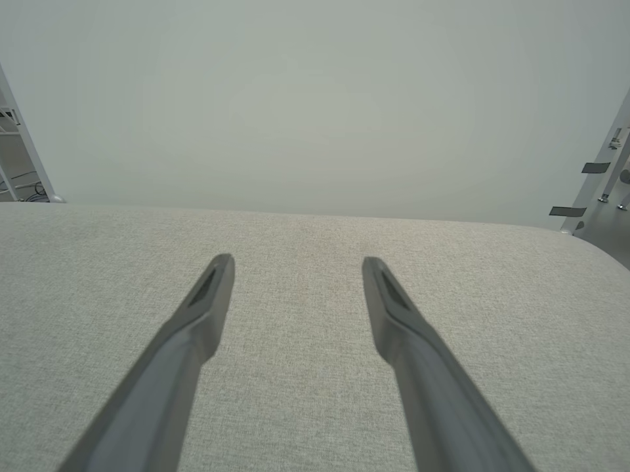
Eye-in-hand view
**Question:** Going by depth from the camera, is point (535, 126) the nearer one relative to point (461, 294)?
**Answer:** nope

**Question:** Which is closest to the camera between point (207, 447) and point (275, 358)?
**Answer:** Point (207, 447) is in front.

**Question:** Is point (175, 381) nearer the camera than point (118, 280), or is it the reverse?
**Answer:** Should be point (175, 381).

